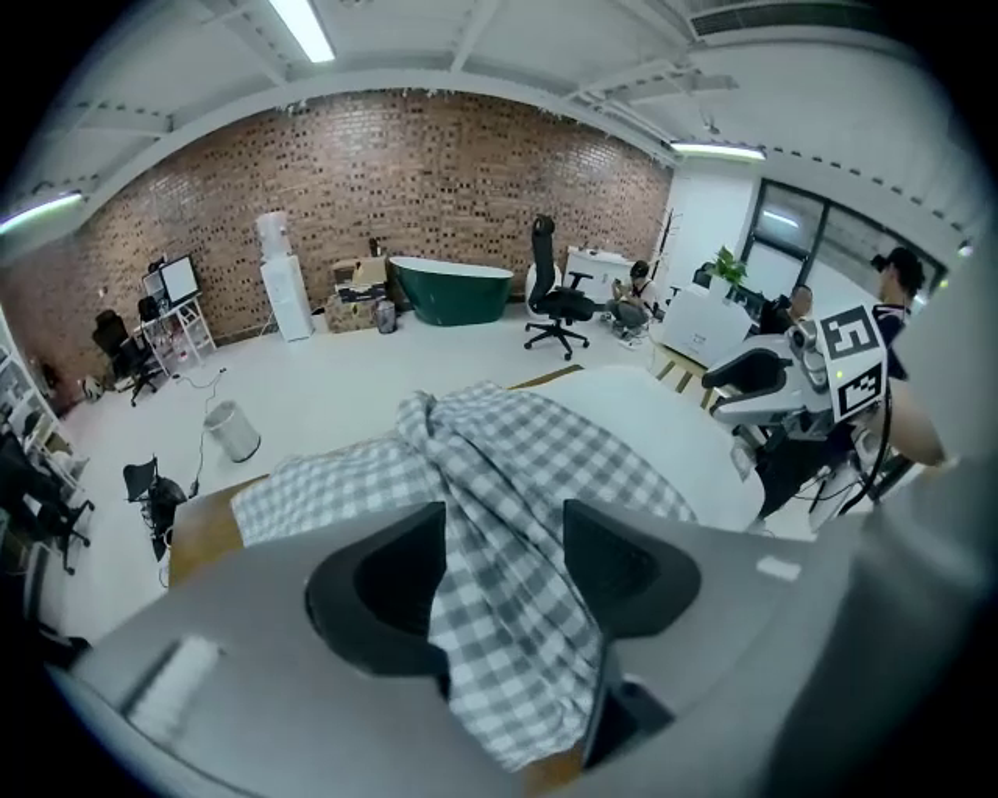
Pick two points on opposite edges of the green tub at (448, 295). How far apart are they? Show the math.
Physical size ≈ 103.6 cm
Edge pixels: (403, 288), (506, 301)
Size in pixels = sqrt((506 - 403)^2 + (301 - 288)^2) = 104 px
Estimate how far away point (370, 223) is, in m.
1.899
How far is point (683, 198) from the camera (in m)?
2.538
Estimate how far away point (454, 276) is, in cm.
200.6
